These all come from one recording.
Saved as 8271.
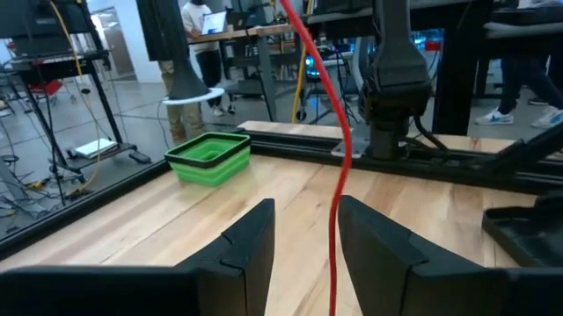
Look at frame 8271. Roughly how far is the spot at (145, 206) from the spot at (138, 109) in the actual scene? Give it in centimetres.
416 cm
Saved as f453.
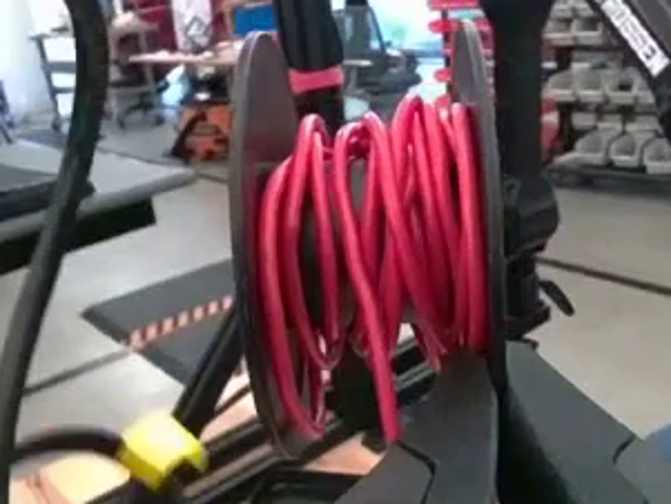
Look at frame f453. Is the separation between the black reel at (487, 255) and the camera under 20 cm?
Yes
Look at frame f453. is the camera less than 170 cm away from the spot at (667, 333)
No
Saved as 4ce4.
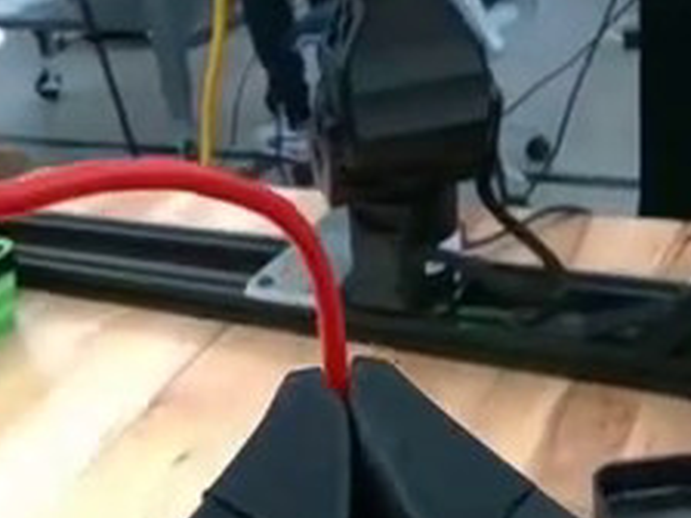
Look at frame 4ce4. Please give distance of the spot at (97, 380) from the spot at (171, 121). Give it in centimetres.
258 cm
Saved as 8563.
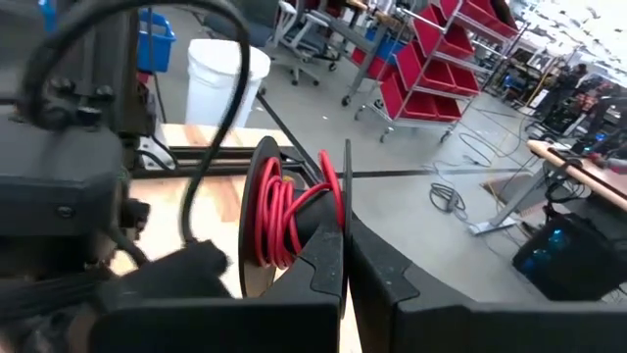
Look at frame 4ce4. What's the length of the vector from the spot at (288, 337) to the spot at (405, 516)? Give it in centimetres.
48 cm
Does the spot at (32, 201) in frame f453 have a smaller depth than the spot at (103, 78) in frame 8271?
Yes
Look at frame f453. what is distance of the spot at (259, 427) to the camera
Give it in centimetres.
67 cm
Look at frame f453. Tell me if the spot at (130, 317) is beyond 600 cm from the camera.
No
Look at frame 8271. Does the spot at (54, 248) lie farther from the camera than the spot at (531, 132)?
No
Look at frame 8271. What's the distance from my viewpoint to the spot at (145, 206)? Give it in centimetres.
43 cm
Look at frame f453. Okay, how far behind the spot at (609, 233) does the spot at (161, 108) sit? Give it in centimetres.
290 cm
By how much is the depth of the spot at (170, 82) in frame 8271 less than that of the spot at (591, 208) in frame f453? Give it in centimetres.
72 cm
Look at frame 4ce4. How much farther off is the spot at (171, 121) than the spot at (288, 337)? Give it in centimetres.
248 cm
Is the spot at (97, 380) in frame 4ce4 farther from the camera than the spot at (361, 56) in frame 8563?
No
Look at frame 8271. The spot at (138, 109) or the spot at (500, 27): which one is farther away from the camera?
The spot at (138, 109)
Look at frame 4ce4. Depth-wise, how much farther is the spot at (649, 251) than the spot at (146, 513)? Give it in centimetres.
17 cm
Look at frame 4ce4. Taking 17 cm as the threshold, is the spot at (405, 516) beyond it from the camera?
No
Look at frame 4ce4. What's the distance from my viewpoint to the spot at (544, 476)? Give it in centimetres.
43 cm
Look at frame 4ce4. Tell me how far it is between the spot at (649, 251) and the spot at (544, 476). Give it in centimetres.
21 cm
